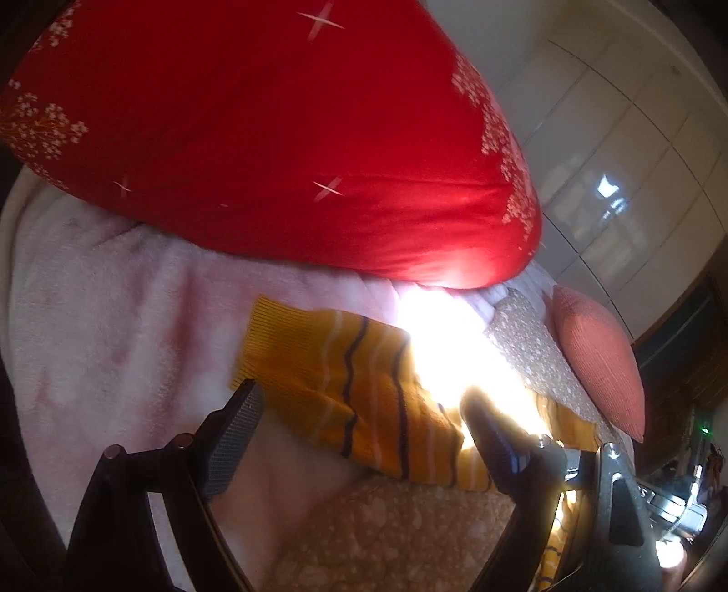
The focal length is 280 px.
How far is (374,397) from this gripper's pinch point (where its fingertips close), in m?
0.061

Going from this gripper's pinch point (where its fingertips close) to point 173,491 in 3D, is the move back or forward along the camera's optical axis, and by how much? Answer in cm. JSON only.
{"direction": "back", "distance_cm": 8.4}

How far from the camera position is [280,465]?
0.128 metres

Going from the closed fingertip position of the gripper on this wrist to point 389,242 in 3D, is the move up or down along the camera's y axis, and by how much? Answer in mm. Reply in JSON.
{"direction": "up", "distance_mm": 83}

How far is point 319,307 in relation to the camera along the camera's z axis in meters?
0.228

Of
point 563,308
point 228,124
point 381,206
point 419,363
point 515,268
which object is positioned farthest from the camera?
point 563,308

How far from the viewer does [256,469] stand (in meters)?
0.119

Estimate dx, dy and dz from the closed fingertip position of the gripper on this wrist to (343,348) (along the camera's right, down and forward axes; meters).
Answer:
(-0.014, -0.005, 0.059)

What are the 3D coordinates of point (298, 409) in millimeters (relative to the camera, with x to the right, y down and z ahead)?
(-39, 61, 151)

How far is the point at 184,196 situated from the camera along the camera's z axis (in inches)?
5.40

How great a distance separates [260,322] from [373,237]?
4.05 inches

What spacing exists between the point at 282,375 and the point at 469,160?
19.0 cm

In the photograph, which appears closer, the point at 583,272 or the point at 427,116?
the point at 427,116

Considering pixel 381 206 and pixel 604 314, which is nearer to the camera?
pixel 381 206

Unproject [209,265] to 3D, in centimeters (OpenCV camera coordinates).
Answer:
(-12.1, -3.0, 19.2)

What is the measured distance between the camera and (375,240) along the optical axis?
0.210m

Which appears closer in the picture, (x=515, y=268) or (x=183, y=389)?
(x=183, y=389)

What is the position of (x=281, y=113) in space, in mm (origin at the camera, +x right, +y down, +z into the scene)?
(-40, -93, 108)

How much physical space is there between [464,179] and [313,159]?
0.111 metres

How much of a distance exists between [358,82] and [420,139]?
54 millimetres

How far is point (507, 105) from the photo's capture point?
1657mm

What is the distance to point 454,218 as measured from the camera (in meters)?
0.213

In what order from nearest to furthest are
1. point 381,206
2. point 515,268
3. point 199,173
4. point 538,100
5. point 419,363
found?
point 199,173 → point 381,206 → point 419,363 → point 515,268 → point 538,100

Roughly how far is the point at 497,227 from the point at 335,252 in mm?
155

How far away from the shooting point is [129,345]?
4.40 inches

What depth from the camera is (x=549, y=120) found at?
4.883ft

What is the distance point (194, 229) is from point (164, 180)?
0.172 ft
